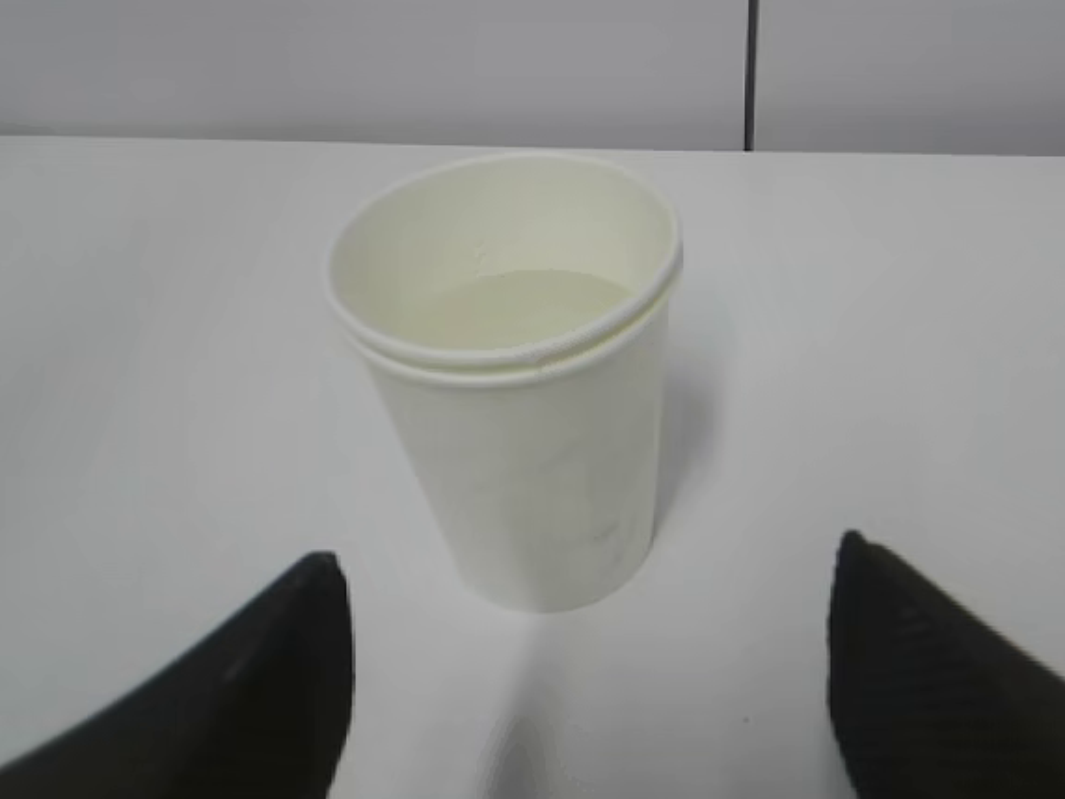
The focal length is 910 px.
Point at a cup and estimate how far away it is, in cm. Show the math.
Pixel: (501, 287)
Edge pixels: (470, 585), (516, 153)
Size in pixels = sqrt((516 - 470)^2 + (585 - 153)^2) = 434 px
Physical size ≈ 10.2 cm
Distance from the camera = focal length * physical size / size in pixels = 910 * 10.2 / 434 = 21.4 cm
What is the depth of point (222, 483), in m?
0.266
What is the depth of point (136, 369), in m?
0.309
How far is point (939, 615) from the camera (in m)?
0.096
